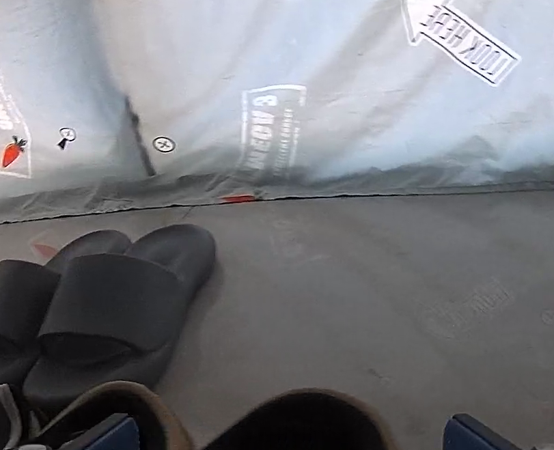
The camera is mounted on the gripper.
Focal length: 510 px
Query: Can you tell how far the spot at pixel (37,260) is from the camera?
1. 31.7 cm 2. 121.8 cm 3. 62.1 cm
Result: 3.
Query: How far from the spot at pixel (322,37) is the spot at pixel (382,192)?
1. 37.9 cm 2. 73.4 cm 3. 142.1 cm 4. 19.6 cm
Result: 4.
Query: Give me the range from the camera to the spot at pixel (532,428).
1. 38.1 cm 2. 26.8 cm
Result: 2.
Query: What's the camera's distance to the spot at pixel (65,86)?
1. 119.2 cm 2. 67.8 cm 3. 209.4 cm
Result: 2.
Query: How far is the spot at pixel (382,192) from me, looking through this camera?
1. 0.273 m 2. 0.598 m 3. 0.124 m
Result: 2.
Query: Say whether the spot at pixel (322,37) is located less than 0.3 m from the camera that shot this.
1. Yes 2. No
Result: 2.
